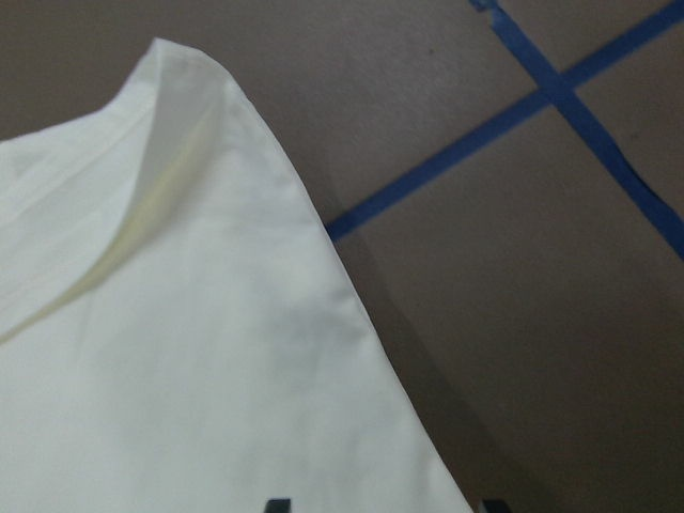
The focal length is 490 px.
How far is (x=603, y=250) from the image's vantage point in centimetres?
20.5

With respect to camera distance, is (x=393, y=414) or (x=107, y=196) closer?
(x=393, y=414)

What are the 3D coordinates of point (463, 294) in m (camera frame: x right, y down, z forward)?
(0.052, 0.017, 0.216)

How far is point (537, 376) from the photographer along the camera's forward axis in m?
0.202

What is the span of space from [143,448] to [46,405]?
64 mm

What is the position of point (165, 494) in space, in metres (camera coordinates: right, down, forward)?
(-0.084, 0.112, 0.231)

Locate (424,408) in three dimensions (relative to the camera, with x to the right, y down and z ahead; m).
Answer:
(0.035, 0.066, 0.211)

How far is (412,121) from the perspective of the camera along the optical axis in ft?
0.782

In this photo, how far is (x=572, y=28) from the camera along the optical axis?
0.744 feet

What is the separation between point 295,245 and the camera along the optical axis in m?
0.231

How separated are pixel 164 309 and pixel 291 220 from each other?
0.256 feet

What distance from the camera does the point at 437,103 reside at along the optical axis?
23.7 cm

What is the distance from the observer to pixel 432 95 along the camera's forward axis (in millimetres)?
238

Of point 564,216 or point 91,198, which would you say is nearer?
point 564,216

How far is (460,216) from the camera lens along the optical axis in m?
0.223

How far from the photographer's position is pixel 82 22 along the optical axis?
0.310m

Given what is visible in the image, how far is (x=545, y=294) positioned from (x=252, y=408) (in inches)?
5.44

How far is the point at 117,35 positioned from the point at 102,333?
0.181 m

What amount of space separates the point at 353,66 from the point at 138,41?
0.138 metres

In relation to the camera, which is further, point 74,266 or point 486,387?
point 74,266

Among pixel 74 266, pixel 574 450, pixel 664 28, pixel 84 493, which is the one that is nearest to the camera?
pixel 574 450

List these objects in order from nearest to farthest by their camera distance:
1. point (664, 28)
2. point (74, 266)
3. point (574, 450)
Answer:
1. point (574, 450)
2. point (664, 28)
3. point (74, 266)

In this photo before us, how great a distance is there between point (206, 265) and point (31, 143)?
6.14 inches
